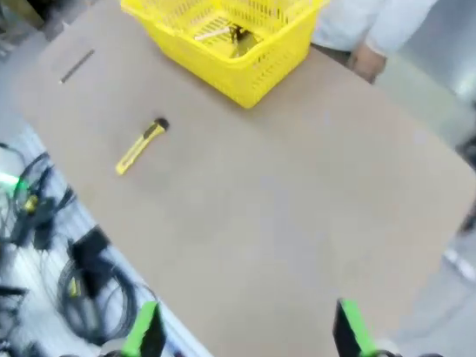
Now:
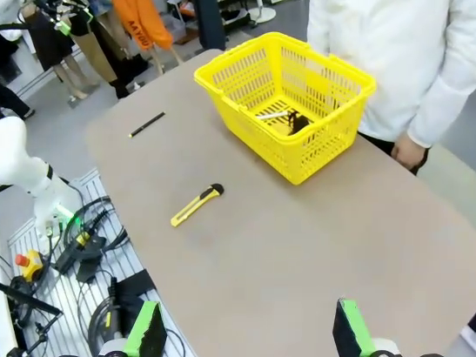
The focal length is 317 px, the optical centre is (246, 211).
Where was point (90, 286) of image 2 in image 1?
[49, 252]
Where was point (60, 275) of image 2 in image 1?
[18, 248]
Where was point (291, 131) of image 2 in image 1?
[235, 49]
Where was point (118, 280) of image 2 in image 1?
[75, 240]
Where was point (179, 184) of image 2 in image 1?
[120, 125]
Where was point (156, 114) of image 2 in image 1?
[85, 53]
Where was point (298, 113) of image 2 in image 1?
[241, 29]
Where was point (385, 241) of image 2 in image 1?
[353, 162]
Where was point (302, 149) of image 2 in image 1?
[252, 70]
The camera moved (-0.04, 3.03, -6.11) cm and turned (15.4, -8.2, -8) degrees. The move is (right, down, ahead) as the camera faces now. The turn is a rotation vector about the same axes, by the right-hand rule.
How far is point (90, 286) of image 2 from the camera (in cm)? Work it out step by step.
In image 1: (49, 252)
Lens distortion: too large to triangulate
Depth by eye ≈ 83.4 cm
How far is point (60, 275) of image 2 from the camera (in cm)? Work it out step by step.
In image 1: (18, 248)
Lens distortion: too large to triangulate
Depth by eye ≈ 87.4 cm
